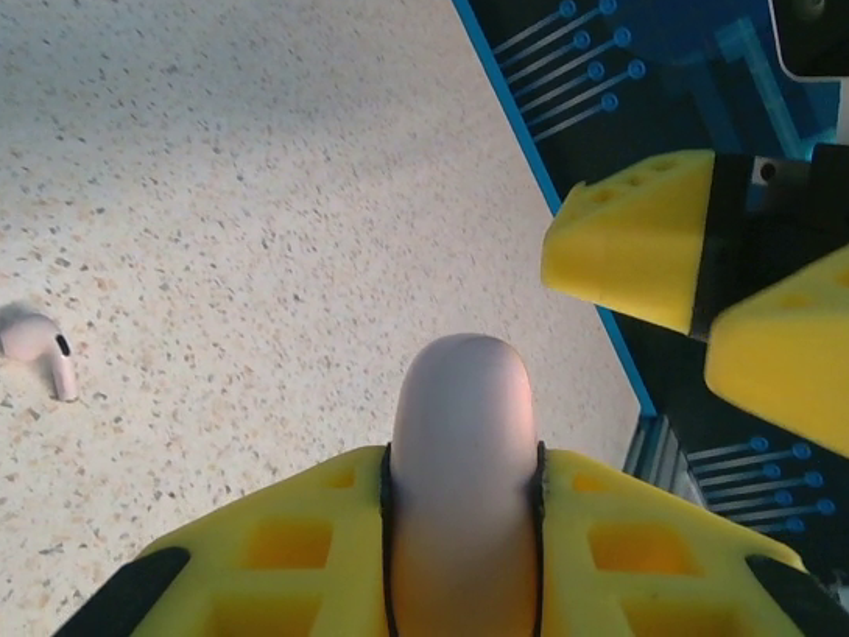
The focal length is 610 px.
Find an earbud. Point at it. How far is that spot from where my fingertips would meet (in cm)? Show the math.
Where the fingertips would meet: pixel (464, 485), depth: about 9.3 cm
Earbud: pixel (31, 337), depth: about 19.8 cm
Ahead = object depth - fingertip depth = 19.8 - 9.3 = 10.5 cm
Right of the fingertips: about -14.1 cm
Down from the fingertips: about -1.0 cm
Distance = sqrt(ahead^2 + right^2 + down^2) = sqrt(10.5^2 + (-14.1)^2 + (-1.0)^2) = 17.6 cm
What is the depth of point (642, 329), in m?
0.71
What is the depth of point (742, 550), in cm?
6.6
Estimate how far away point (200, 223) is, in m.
0.28
